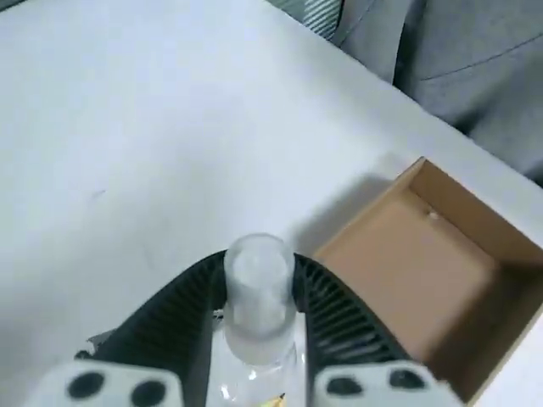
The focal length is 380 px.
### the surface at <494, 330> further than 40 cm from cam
No

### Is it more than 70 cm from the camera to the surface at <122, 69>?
No

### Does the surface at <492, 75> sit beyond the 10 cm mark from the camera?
Yes

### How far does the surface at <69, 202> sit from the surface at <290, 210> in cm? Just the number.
21.5

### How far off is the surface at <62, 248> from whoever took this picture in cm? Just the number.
35.3

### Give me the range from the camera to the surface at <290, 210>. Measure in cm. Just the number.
37.8

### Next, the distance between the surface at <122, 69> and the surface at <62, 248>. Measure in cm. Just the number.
22.4

